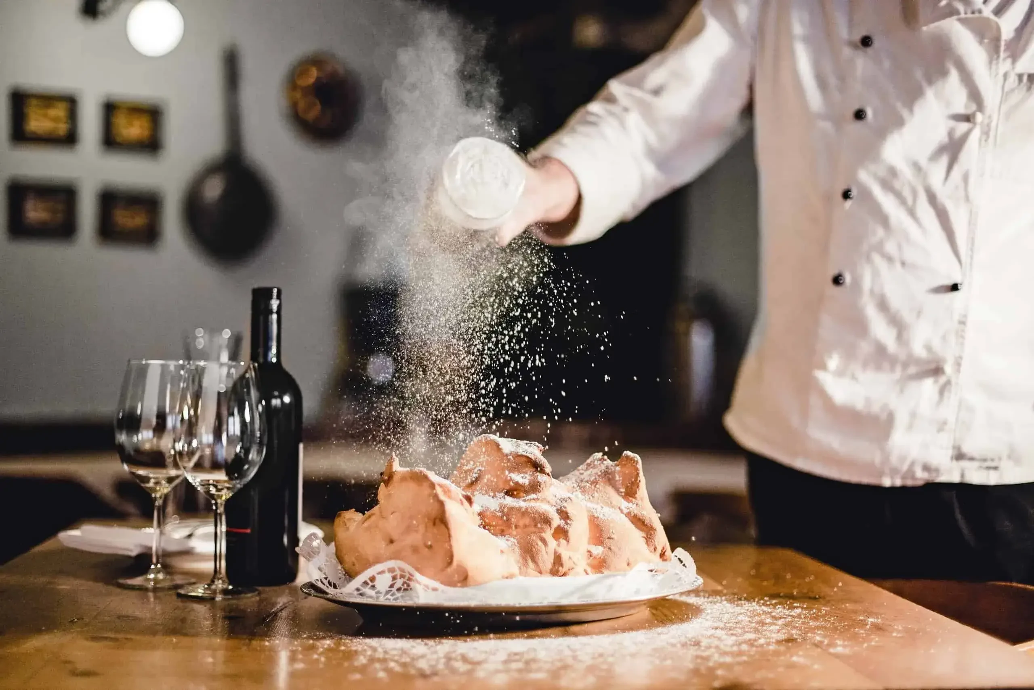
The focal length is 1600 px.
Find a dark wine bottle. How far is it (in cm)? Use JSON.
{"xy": [278, 468], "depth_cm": 159.1}
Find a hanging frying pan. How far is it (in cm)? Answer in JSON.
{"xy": [230, 189], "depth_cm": 333.4}
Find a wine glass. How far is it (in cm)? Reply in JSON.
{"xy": [219, 449], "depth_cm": 150.4}
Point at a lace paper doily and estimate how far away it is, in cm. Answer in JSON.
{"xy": [499, 590], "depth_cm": 136.2}
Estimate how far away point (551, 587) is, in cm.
137.2
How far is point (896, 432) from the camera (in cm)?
198.4
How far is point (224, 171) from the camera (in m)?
3.330
